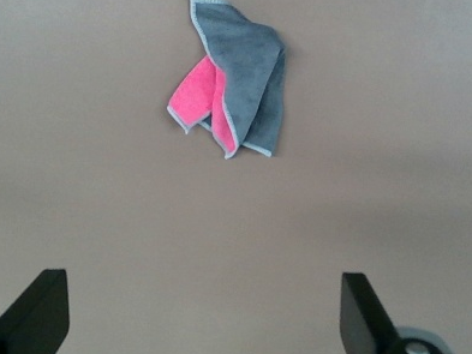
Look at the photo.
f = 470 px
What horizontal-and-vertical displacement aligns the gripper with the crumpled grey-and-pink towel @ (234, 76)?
Right 0.9 cm, up 5.9 cm.
